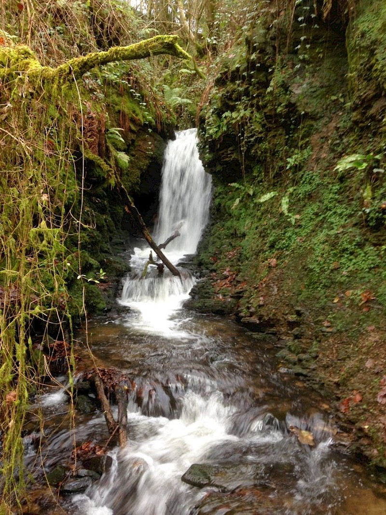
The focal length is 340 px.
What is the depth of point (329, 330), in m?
4.980
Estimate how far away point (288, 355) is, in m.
5.461
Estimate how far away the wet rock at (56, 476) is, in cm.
335.4
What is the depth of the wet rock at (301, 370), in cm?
505.9
